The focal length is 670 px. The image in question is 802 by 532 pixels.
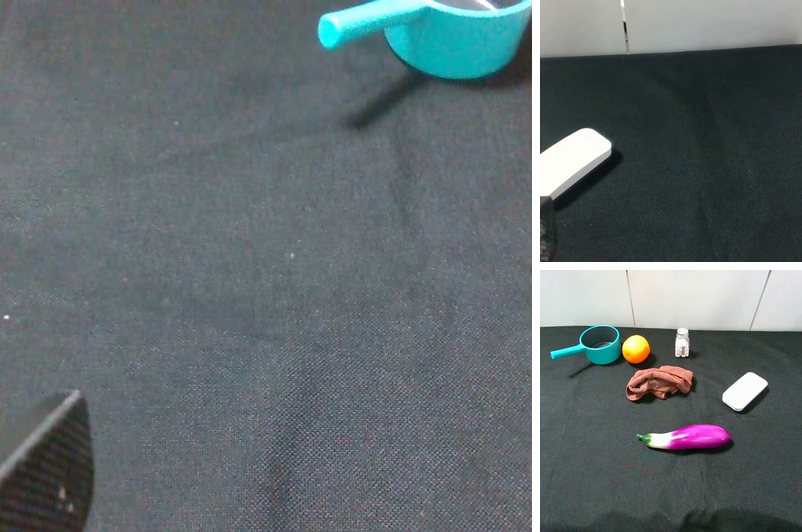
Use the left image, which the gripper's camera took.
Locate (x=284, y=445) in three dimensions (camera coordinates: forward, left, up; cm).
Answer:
(35.9, -1.0, -9.6)

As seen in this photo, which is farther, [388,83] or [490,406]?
[388,83]

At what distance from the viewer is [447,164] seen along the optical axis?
18.08 inches

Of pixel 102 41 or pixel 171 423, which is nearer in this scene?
pixel 171 423

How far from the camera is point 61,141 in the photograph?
0.468m

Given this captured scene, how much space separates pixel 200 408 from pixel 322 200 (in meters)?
0.160

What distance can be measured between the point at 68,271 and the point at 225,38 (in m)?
0.226

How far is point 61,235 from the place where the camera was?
16.89 inches

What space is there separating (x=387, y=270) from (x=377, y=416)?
0.094 meters

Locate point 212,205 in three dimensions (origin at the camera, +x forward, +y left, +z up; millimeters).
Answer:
(441, 35, 39)

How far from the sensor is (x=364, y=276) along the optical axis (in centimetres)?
41.4

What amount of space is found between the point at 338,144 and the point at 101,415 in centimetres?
23.8

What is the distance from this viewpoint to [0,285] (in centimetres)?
41.1

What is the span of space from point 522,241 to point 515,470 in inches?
5.84

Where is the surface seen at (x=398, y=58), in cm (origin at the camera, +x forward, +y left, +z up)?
(50.9, -10.0, 15.6)

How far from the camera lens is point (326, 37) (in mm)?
419

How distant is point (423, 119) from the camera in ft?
1.577

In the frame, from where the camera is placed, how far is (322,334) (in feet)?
1.292

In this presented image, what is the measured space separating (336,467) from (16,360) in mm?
188

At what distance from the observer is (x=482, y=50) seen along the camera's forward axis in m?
0.468

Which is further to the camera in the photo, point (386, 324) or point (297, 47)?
point (297, 47)
